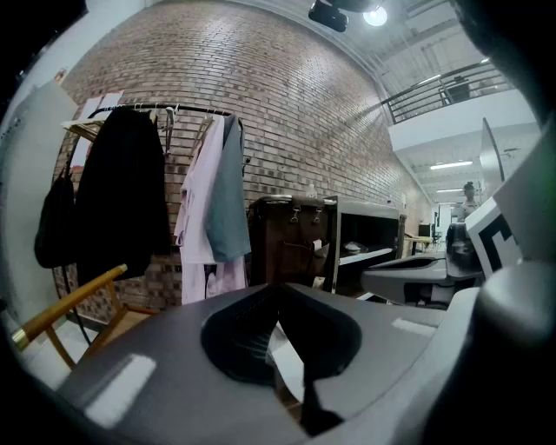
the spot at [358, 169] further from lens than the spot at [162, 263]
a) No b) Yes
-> b
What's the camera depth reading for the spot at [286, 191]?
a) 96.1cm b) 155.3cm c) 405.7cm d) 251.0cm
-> a
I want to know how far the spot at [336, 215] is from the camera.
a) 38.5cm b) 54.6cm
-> b
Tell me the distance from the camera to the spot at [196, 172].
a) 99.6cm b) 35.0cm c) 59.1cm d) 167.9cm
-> b
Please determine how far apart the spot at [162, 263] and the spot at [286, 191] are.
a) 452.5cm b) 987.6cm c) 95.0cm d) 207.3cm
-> c
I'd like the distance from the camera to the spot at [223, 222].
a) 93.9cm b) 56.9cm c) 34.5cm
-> c
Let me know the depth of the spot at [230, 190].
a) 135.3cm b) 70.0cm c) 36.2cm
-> c
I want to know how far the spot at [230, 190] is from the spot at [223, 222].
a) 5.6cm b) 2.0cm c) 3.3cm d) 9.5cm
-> d
